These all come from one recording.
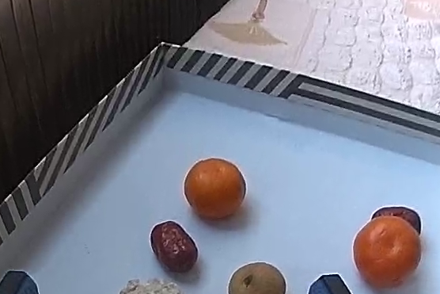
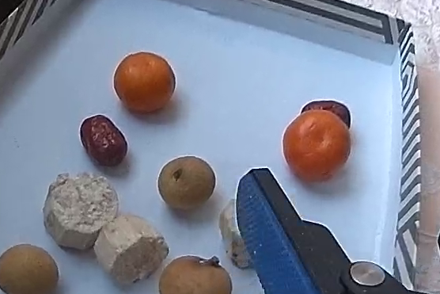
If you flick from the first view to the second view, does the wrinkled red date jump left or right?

left

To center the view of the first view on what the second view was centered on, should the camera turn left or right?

right

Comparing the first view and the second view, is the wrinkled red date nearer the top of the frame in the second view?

yes

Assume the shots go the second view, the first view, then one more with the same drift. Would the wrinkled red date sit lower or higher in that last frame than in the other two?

lower

